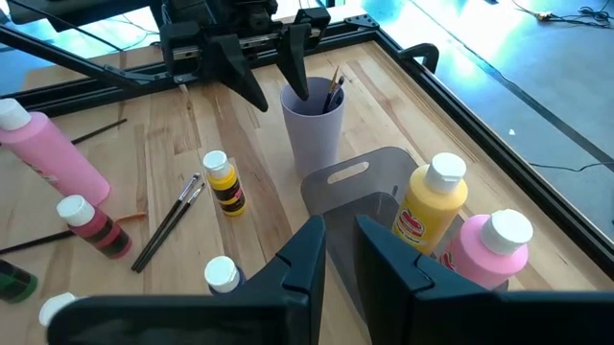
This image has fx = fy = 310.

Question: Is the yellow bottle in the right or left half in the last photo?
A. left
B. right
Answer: B

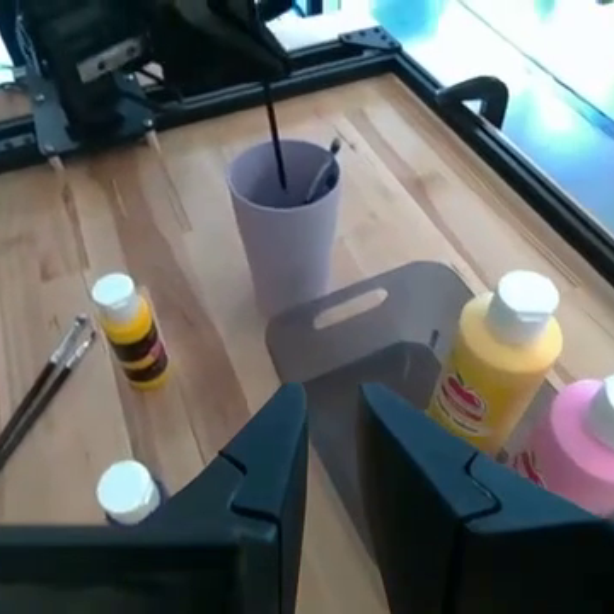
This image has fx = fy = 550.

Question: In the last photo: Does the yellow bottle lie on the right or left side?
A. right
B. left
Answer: A

